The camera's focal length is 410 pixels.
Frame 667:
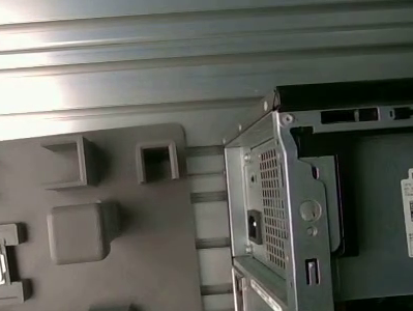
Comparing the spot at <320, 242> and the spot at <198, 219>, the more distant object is the spot at <198, 219>.
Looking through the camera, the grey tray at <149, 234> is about thirty-four centimetres away.
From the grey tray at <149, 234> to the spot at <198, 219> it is four centimetres.
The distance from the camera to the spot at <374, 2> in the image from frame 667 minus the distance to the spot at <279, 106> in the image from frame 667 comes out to twenty centimetres.
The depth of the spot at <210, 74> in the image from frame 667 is thirty-six centimetres.
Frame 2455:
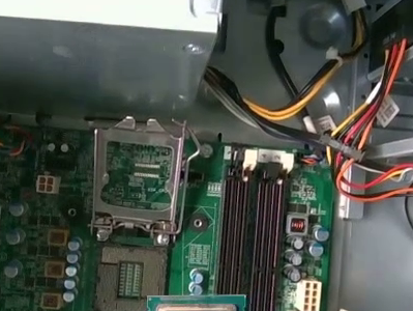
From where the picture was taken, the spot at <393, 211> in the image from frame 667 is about twenty centimetres away.
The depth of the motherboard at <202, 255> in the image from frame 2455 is twenty-four centimetres.
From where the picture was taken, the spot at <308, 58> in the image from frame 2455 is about twenty-seven centimetres away.
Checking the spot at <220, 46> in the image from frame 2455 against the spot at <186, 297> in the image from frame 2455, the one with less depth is the spot at <186, 297> in the image from frame 2455.
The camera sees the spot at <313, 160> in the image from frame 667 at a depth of nineteen centimetres.
